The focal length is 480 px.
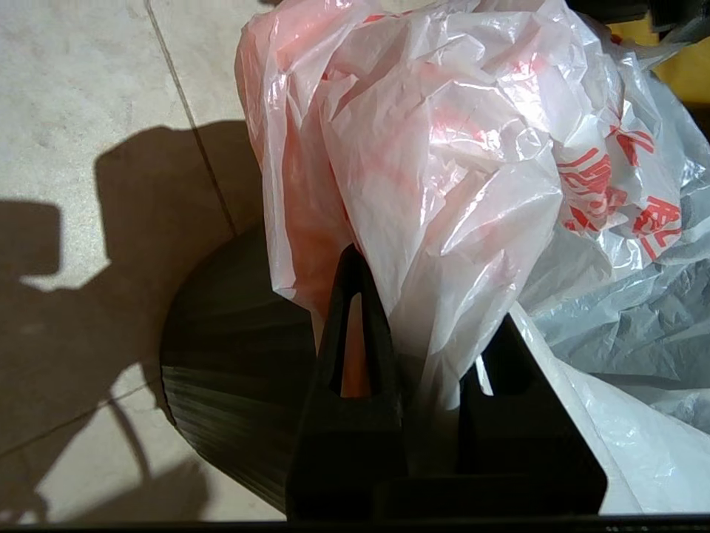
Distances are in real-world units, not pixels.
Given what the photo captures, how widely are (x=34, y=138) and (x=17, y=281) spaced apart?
98mm

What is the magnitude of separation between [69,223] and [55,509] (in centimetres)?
20.4

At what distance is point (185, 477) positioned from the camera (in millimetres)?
385

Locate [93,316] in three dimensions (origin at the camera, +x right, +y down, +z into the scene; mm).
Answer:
(-190, 36, 348)

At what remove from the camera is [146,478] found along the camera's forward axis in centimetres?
37.1

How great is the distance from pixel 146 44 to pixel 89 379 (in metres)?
0.25

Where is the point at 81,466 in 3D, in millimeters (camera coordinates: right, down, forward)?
(-200, 146, 349)

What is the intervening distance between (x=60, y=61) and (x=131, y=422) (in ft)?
0.86

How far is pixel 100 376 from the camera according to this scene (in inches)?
13.88

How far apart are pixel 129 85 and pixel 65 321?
0.579ft

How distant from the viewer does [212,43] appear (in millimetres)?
393

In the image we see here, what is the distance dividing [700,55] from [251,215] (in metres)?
0.49

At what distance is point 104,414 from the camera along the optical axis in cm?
35.5

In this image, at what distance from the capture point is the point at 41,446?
336 millimetres

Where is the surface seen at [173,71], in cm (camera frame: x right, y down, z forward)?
(-14.1, -15.1, 37.3)

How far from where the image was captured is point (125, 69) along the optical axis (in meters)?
0.35

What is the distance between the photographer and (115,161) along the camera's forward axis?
0.35 meters

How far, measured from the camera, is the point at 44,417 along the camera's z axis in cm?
33.6
